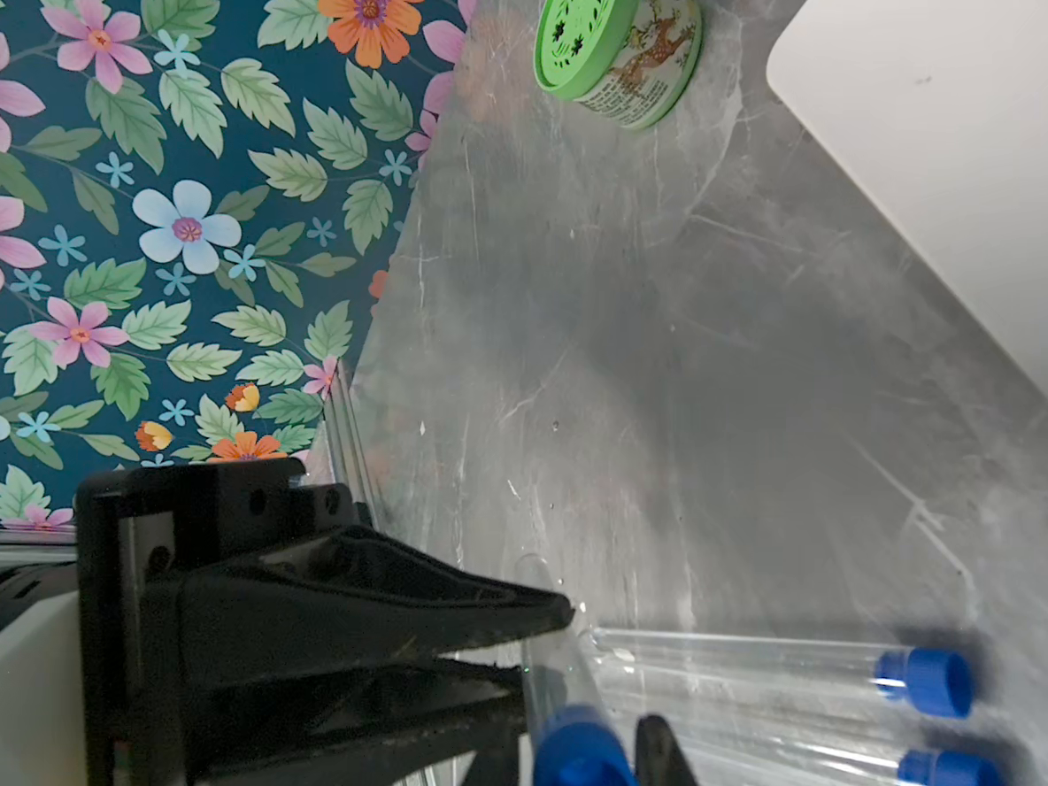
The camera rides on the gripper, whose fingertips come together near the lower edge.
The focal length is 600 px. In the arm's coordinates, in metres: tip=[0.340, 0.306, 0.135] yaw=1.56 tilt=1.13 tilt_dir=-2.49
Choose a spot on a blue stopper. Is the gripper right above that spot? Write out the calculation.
Blue stopper: pixel (947, 781)
Spot straight below the gripper: (901, 705)
Gap right in the image ≈ 0.010 m
Gap up in the image ≈ -0.015 m
Image right, in the arm's axes = (cos(yaw), sin(yaw)) = (cos(1.56), sin(1.56)) = (0.011, 1.000)
Image up, in the arm's axes = (-sin(yaw), cos(yaw)) = (-1.000, 0.011)
Move = gap right * image right + gap up * image up = 0.010 * (0.011, 1.000) + (-0.015) * (-1.000, 0.011) = (0.015, 0.010) m
Target = tip + move = (0.340, 0.306) + (0.015, 0.010) = (0.355, 0.316) m
Distance to move = sqrt(0.015^2 + 0.010^2) = 0.018 m
Lined up (within 0.02 m)? 0.018 < 0.02, so yes
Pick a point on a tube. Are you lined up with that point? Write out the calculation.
Tube: pixel (870, 674)
Spot straight below the gripper: (901, 705)
Gap right in the image ≈ -0.010 m
Gap up in the image ≈ 0.007 m
Image right, in the arm's axes = (cos(yaw), sin(yaw)) = (cos(1.56), sin(1.56)) = (0.011, 1.000)
Image up, in the arm's axes = (-sin(yaw), cos(yaw)) = (-1.000, 0.011)
Move = gap right * image right + gap up * image up = -0.010 * (0.011, 1.000) + 0.007 * (-1.000, 0.011) = (-0.007, -0.010) m
Target = tip + move = (0.340, 0.306) + (-0.007, -0.010) = (0.333, 0.296) m
Distance to move = sqrt((-0.007)^2 + (-0.010)^2) = 0.012 m
Lined up (within 0.02 m)? 0.012 < 0.02, so yes
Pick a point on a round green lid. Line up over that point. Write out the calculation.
Round green lid: pixel (587, 10)
Spot straight below the gripper: (901, 705)
Gap right in the image ≈ -0.064 m
Gap up in the image ≈ 0.258 m
Image right, in the arm's axes = (cos(yaw), sin(yaw)) = (cos(1.56), sin(1.56)) = (0.011, 1.000)
Image up, in the arm's axes = (-sin(yaw), cos(yaw)) = (-1.000, 0.011)
Move = gap right * image right + gap up * image up = -0.064 * (0.011, 1.000) + 0.258 * (-1.000, 0.011) = (-0.259, -0.061) m
Target = tip + move = (0.340, 0.306) + (-0.259, -0.061) = (0.081, 0.245) m
Distance to move = sqrt((-0.259)^2 + (-0.061)^2) = 0.266 m
Lined up to begin with (within 0.02 m)? 0.266 >= 0.02, so no
